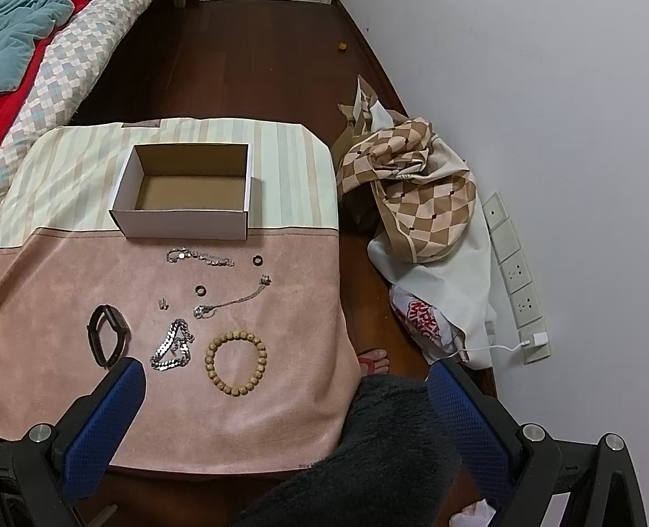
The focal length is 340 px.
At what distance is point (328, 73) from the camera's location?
144.4 cm

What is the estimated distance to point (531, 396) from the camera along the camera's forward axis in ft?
2.230

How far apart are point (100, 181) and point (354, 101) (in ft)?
4.000

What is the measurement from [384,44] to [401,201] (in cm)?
100.0

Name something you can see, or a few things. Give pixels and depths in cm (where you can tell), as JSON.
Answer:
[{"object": "open cardboard box", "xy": [186, 190], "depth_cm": 47.0}, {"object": "pendant necklace", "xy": [235, 302]}, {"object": "beaded bracelet", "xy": [236, 363]}, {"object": "wristband", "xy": [106, 335], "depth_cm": 35.5}, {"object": "heavy chain", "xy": [173, 346]}, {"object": "small ring", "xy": [257, 260]}]

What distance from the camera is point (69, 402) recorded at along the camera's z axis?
0.304 metres

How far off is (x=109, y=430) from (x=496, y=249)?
3.048 ft

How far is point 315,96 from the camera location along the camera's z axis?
4.395 feet

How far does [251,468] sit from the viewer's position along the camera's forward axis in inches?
12.84

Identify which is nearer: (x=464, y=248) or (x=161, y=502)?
(x=161, y=502)

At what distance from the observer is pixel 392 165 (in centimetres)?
84.4

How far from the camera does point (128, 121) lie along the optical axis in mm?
1088

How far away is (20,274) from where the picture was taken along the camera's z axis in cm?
34.1

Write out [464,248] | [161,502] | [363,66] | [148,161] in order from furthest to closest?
[363,66] → [464,248] → [161,502] → [148,161]

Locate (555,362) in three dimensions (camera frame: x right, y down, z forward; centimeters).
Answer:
(54.0, 22.4, 62.1)

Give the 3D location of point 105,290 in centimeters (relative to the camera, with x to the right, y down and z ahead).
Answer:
(-28.9, 3.7, 37.9)

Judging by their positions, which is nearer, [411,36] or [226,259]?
[226,259]

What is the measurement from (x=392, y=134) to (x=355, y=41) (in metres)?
1.258
